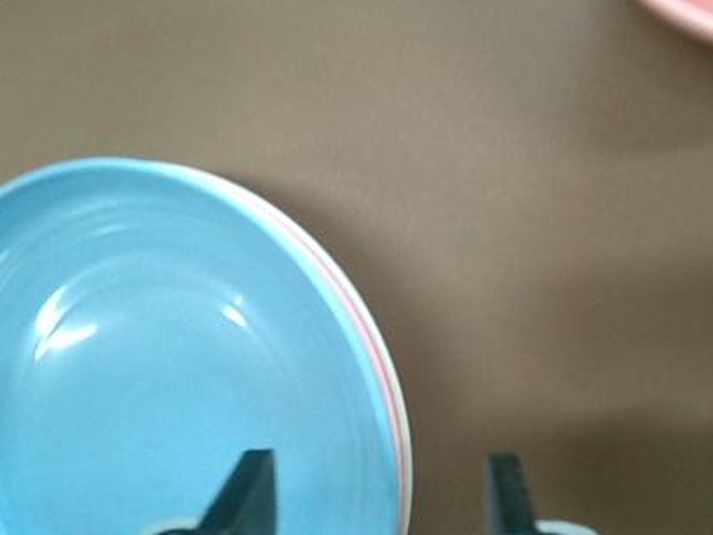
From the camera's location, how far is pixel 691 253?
0.656 feet

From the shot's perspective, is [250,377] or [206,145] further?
[206,145]

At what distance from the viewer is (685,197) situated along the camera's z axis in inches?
7.84

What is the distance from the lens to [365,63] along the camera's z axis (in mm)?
231

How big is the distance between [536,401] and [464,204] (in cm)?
6.9

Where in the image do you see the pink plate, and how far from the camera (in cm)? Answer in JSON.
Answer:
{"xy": [384, 379], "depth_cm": 20.5}

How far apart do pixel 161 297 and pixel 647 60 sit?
6.94 inches

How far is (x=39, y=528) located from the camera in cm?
25.4

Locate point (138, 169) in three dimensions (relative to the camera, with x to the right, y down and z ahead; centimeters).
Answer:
(-6.8, -3.1, 21.9)

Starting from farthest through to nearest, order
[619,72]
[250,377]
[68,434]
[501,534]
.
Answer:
[68,434] > [250,377] > [619,72] > [501,534]

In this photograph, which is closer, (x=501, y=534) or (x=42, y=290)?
(x=501, y=534)

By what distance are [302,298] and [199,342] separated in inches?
1.74

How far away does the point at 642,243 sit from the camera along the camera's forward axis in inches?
8.05

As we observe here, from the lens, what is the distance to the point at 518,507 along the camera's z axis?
12.9 cm

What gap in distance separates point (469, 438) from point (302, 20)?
15.6cm

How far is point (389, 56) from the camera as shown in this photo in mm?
227

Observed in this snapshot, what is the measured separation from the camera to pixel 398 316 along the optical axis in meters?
0.233

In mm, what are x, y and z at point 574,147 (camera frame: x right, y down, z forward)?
(70, -38, 209)
